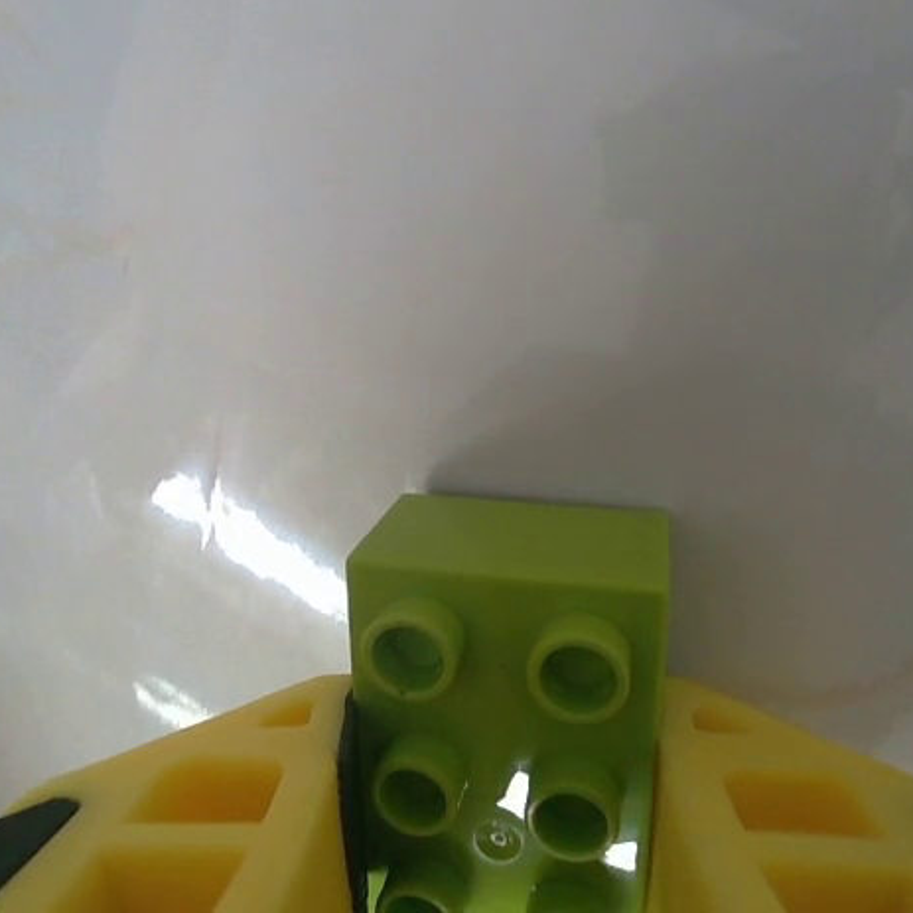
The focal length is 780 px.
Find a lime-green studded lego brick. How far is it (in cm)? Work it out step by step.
Position in the image: (509, 618)
Endpoints: (357, 703), (659, 703)
Apparent size = 659 - 357 = 302 px
Real size ≈ 3.1 cm
Distance = focal length · real size / apparent size = 780 · 3.1 / 302 = 8.0 cm
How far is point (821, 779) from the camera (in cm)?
6.8
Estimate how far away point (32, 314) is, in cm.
10.2
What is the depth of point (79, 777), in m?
0.068
